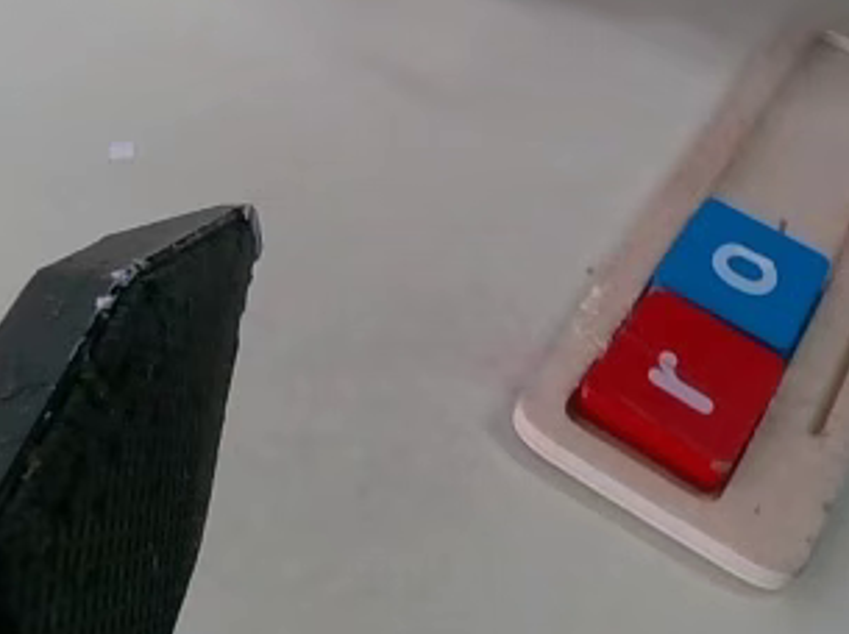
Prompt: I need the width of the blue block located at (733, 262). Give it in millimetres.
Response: 31

